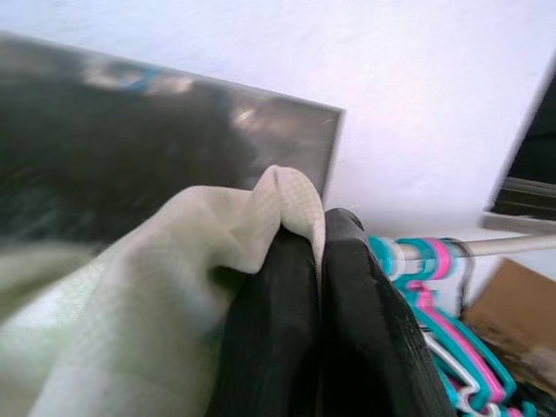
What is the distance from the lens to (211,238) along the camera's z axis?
6.6cm

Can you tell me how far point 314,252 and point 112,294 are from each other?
37mm

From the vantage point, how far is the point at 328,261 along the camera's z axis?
67 millimetres

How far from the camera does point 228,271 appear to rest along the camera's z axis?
0.065m

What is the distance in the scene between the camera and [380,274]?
65 millimetres

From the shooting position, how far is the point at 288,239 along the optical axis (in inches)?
2.79

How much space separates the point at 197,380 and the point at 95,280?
0.088 feet

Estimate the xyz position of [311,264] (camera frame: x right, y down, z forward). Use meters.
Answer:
(0.006, 0.012, 0.067)

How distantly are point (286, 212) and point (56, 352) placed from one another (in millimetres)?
51

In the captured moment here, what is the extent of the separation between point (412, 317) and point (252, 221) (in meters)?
0.034

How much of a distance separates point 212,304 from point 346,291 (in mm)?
24

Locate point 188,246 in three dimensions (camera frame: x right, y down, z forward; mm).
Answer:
(-16, 8, 63)

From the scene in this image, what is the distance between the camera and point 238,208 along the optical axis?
0.075m

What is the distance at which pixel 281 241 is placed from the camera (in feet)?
0.230

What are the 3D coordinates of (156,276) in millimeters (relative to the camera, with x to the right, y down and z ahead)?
(-20, 13, 59)

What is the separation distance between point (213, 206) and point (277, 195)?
0.045 feet

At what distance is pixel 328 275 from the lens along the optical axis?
6.5cm

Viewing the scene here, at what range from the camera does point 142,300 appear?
0.187 ft
